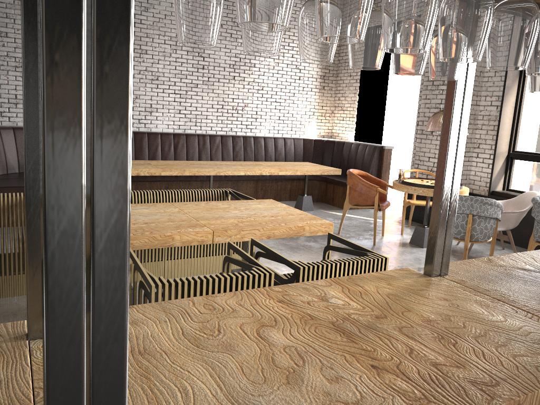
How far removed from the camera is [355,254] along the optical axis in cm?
313

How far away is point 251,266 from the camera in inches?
104

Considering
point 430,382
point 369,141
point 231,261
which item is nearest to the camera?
point 430,382

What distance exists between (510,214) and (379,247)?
5.12 feet

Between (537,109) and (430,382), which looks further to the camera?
(537,109)

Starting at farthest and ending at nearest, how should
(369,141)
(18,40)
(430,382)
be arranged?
(369,141), (18,40), (430,382)

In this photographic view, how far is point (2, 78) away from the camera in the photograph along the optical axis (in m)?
7.00

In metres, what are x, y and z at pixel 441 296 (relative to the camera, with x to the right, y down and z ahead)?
(0.52, 0.31, 1.42)

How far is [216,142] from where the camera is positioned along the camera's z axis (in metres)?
8.31

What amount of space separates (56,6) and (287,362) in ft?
2.63

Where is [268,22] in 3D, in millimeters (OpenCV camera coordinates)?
(-3, -245, 675)

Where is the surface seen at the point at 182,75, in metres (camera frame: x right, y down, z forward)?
(-1.55, -2.09, 8.30)

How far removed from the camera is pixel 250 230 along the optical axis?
129 inches

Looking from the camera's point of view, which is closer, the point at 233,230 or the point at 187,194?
the point at 233,230

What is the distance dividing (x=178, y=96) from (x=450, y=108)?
288 inches

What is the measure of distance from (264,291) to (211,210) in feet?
8.15

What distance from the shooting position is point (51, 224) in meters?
0.44

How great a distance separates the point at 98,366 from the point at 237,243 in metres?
4.12

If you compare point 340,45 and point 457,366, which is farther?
point 340,45

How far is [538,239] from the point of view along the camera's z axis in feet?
15.4

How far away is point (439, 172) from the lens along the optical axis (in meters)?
1.55

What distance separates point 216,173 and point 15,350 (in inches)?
221

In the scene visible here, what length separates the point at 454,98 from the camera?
4.90 feet
